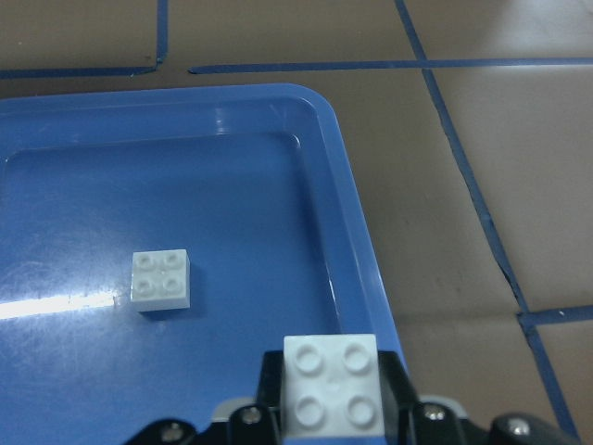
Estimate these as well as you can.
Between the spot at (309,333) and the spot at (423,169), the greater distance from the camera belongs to the spot at (423,169).
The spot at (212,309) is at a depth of 10.7 inches.
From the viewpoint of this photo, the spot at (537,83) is 16.0 inches away.
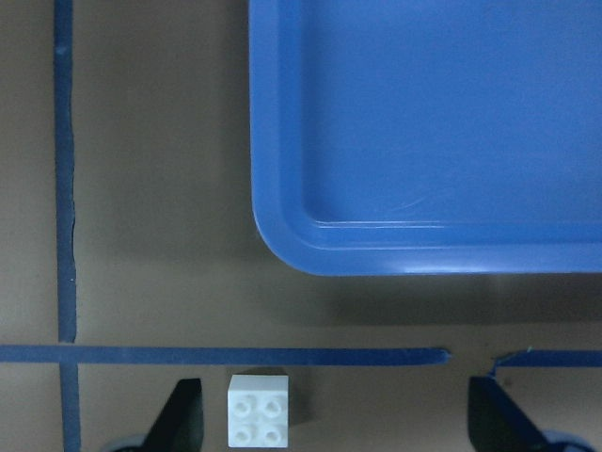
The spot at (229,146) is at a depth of 9.4 inches.
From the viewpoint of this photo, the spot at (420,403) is 10.0 inches away.
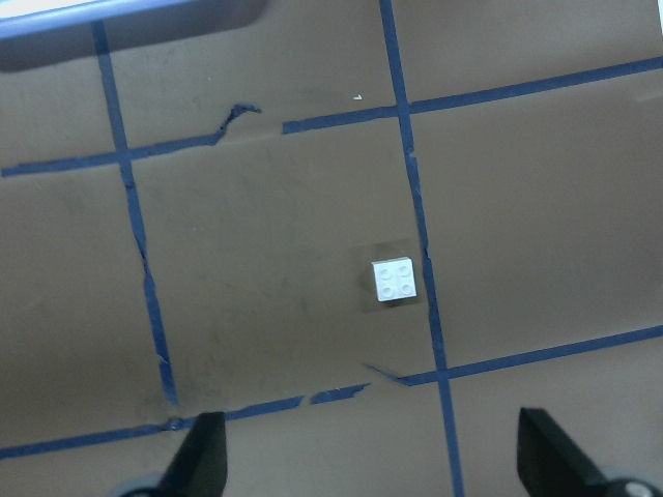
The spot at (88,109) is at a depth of 15.7 inches.
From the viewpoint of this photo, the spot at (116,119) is 15.7 inches away.
